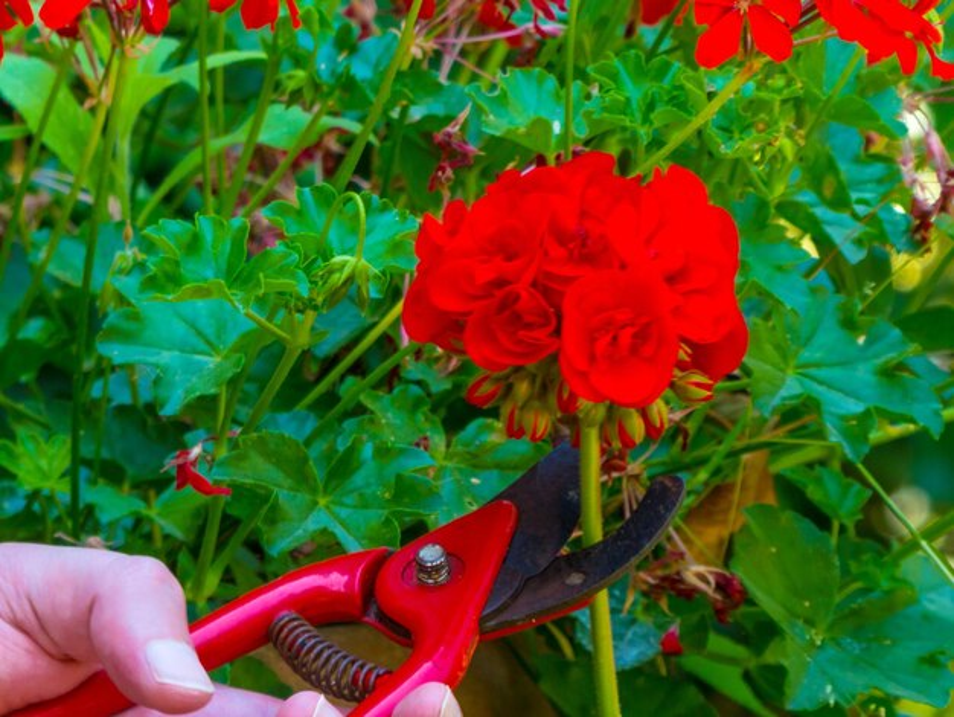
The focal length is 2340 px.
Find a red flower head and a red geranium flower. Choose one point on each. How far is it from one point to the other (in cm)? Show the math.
Red flower head: pixel (584, 293), depth ≈ 63.2 cm
Red geranium flower: pixel (619, 337), depth ≈ 62.6 cm
Difference across the image ≈ 1.5 cm
Depth difference = 63.2 - 62.6 = 0.6 cm
Distance = √(difference across the image² + depth difference²) = √(1.5² + 0.6²) = 1.6 cm
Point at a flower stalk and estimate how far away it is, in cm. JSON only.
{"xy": [86, 286], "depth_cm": 83.1}
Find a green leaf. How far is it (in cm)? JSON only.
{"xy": [323, 493], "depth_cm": 76.9}
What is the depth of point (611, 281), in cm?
63.2
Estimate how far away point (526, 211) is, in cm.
64.8
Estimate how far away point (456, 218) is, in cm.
65.6
